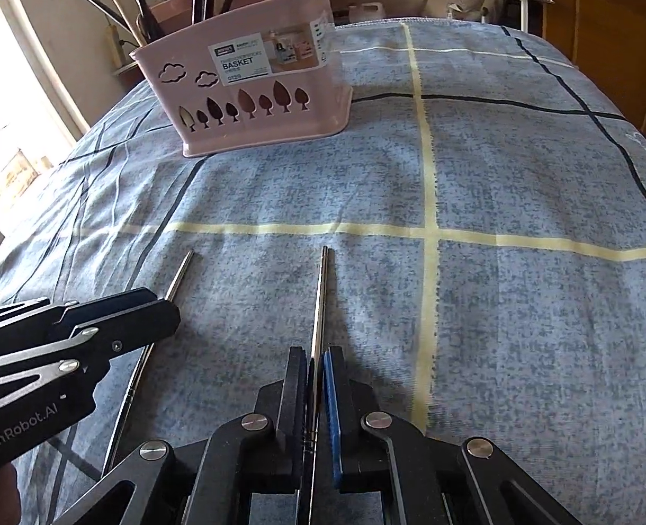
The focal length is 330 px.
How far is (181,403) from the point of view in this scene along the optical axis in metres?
0.126

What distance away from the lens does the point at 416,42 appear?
338 mm

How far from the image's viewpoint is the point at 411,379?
0.371ft

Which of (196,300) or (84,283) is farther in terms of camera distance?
(84,283)

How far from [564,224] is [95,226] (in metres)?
0.333

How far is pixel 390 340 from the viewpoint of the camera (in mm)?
124

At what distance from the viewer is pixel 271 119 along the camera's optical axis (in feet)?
0.745

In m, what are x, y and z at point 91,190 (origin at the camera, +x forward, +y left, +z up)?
(0.273, 0.240, 0.078)

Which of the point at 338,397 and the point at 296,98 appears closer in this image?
the point at 338,397

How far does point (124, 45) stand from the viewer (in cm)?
110.0

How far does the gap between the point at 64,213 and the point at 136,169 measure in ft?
0.351

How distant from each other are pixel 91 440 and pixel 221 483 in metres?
0.128

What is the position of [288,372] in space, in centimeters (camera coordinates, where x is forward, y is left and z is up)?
(10.2, 1.1, -3.6)

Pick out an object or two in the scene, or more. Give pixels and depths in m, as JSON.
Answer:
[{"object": "cloth", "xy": [526, 173], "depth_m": 0.161}]

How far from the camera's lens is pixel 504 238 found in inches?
5.52

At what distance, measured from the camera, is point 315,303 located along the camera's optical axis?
5.61 inches

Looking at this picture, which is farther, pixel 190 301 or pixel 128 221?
pixel 128 221

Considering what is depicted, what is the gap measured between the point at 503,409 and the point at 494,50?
405mm
